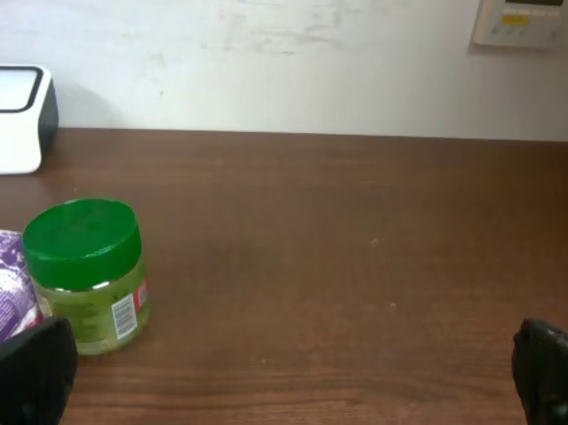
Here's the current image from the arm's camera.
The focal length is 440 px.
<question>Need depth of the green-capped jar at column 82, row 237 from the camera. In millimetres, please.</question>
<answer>Approximately 260 millimetres.</answer>
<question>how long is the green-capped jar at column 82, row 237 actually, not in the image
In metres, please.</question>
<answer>Approximately 0.100 metres.</answer>
